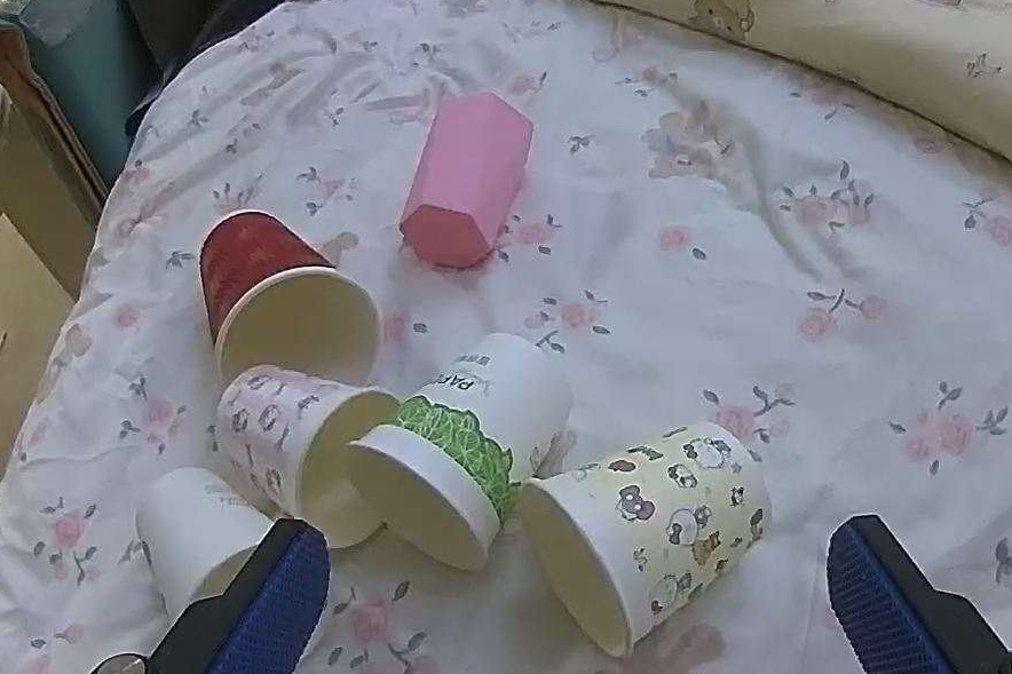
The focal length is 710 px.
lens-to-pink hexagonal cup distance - 15.0 inches
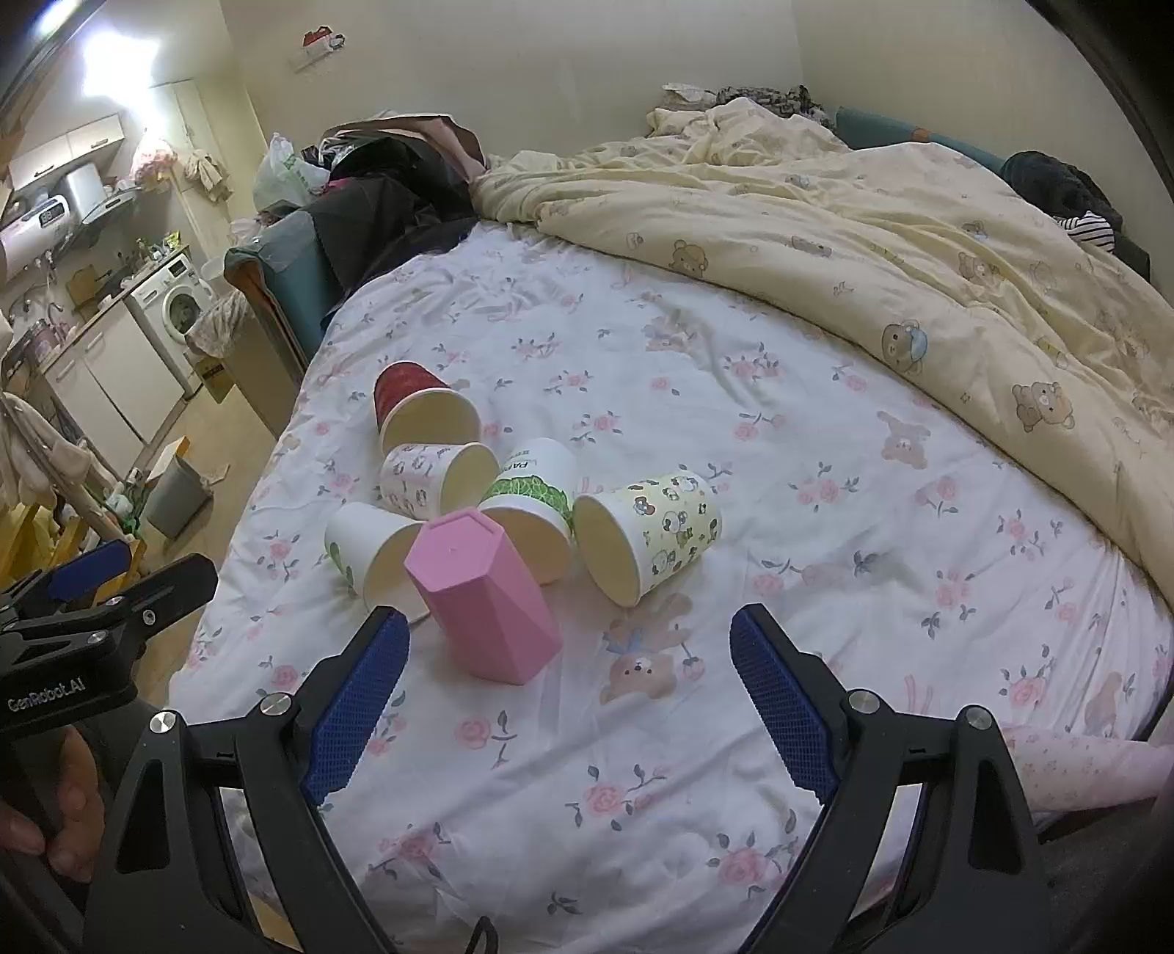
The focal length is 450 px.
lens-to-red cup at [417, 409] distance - 12.8 inches
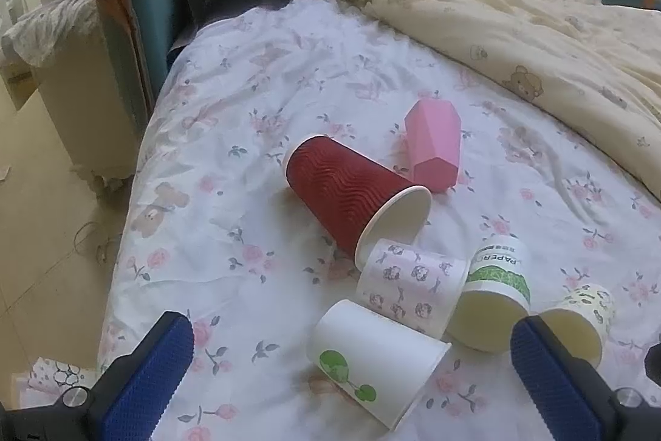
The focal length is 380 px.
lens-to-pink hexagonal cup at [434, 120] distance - 15.7 inches
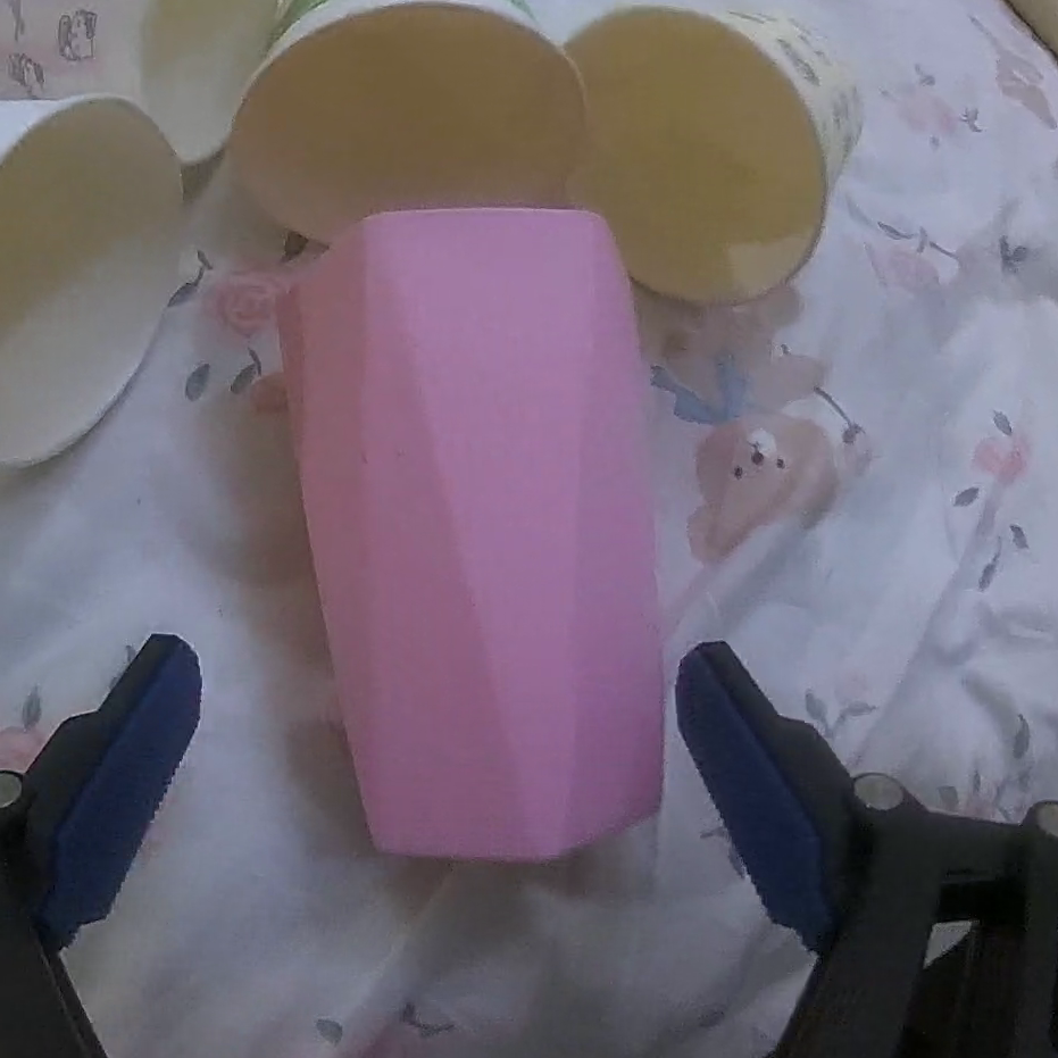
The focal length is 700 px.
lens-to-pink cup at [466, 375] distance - 3.8 inches
